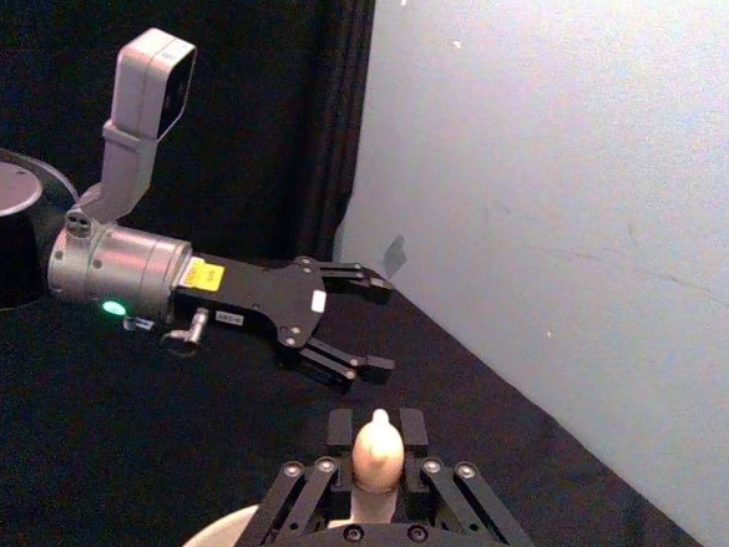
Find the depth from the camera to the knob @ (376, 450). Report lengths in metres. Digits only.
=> 0.142
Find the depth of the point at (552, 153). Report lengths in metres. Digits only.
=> 0.519
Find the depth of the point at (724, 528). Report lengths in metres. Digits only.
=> 0.370
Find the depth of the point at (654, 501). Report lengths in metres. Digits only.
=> 0.415
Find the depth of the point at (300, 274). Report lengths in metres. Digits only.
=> 0.347
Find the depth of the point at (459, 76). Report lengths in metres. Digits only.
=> 0.663
